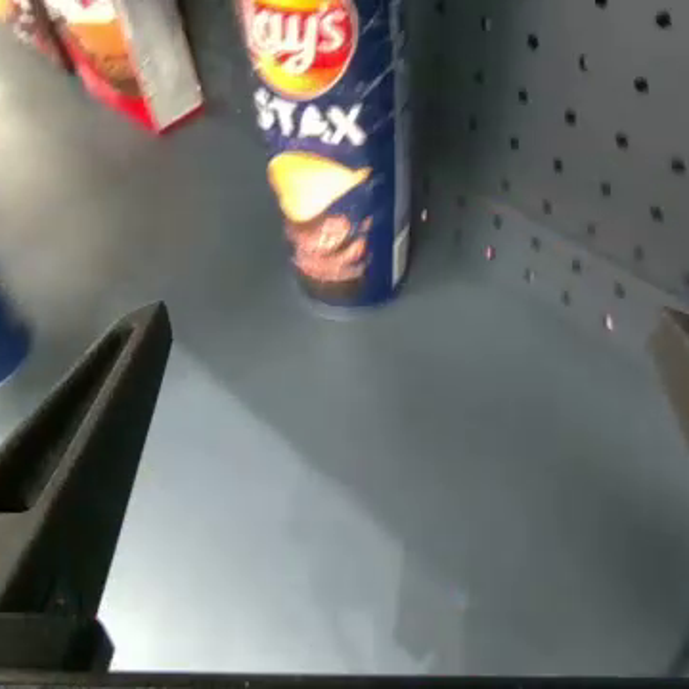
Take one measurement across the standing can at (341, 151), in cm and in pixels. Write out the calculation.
Real span ≈ 6.2 cm
Edges: (269, 155), (404, 148)
Apparent span = √((404 - 269)² + (155 - 148)²) = 135 px
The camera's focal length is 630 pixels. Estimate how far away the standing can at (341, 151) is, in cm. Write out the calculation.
Distance = focal length · real span / apparent span = 630 · 6.2 / 135 = 28.9 cm
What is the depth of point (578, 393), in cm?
34.9
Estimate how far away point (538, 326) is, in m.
0.376
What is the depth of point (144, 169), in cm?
44.8
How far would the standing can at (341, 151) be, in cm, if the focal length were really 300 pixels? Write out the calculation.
Distance = focal length · real span / apparent span = 300 · 6.2 / 135 = 13.8 cm
